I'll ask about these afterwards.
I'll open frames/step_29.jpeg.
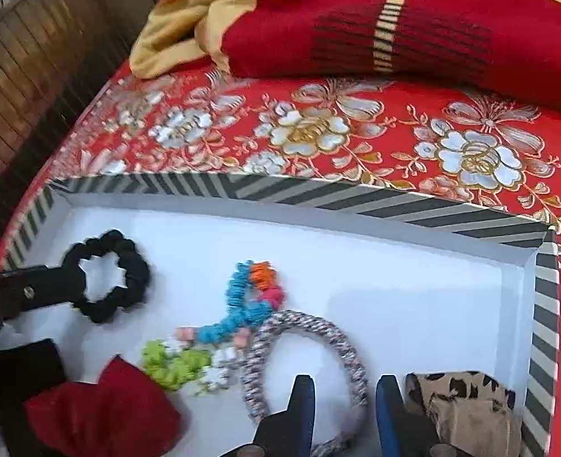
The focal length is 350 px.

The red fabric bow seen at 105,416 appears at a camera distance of 0.132 m.
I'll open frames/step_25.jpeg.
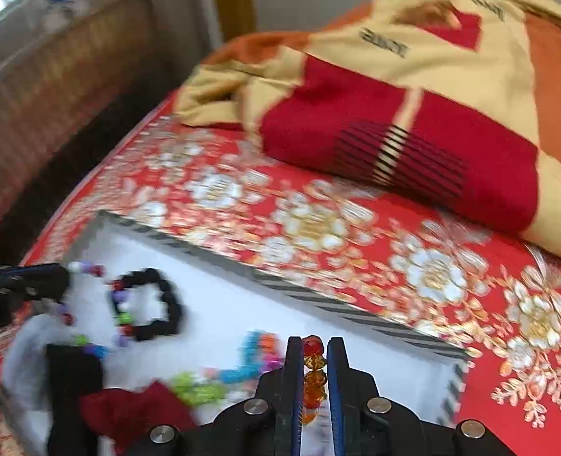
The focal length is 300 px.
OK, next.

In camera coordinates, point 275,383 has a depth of 0.088 m.
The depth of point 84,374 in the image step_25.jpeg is 0.169 m.
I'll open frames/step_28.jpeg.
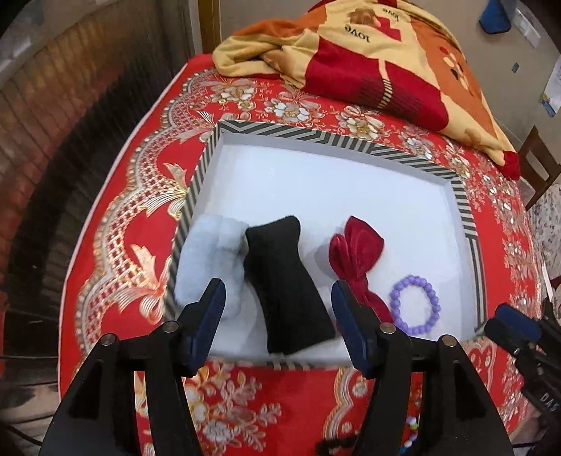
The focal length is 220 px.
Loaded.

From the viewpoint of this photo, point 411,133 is 0.315 m away.
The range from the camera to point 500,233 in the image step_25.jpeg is 0.230 m.
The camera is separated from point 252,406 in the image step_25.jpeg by 0.074 m.
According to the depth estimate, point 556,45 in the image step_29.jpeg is 0.156 m from the camera.
